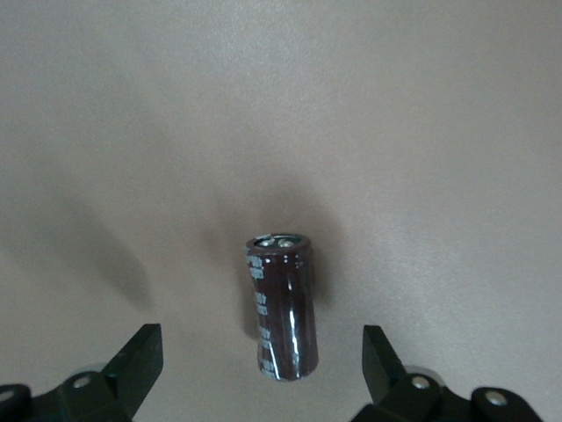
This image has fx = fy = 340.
1. need the TCP aimed at the electrolytic capacitor, camera frame up or down?
A. up
B. down
A
2. Exercise: find the lateral displacement from the fingertips to the electrolytic capacitor. Measure in centimeters.
0.9 centimetres to the right
3. How far away does the electrolytic capacitor sit from the point where this was shot?
A. 14.5 centimetres
B. 3.4 centimetres
C. 7.0 centimetres
D. 30.0 centimetres
A
